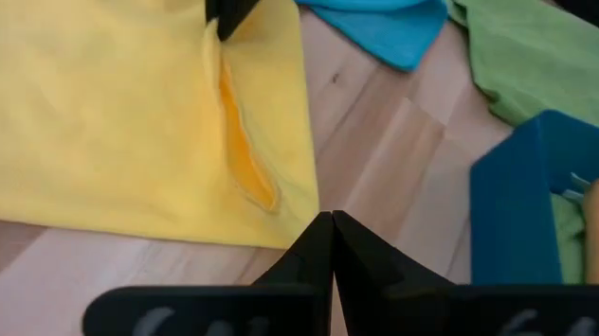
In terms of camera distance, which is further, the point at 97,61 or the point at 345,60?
the point at 345,60

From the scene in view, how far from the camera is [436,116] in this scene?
0.868 feet

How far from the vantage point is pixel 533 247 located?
0.179 meters

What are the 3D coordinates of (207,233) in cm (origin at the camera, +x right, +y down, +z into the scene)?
(-5.3, 3.8, 17.7)

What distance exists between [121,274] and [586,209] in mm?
308

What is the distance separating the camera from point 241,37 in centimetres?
22.4

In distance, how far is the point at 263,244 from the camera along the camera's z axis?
184 millimetres

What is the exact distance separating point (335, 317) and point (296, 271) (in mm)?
140

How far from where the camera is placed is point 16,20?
0.640 feet

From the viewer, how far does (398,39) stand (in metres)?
0.279

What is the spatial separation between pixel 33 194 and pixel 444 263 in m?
0.256

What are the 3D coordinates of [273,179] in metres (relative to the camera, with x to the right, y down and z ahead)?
(-0.016, 0.007, 0.188)

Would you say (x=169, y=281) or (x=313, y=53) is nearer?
(x=169, y=281)

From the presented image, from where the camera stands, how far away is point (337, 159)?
0.730ft

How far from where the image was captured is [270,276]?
62 millimetres

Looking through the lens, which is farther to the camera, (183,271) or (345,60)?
(345,60)

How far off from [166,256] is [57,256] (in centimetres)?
5.2

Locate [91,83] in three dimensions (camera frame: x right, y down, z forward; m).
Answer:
(-0.131, -0.053, 0.193)

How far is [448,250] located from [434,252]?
0.012 metres

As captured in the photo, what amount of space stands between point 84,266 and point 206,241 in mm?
61

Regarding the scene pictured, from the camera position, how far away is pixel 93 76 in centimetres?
19.5

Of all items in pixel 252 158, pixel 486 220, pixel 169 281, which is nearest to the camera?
pixel 169 281

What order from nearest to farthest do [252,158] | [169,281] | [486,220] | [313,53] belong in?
[169,281]
[252,158]
[486,220]
[313,53]
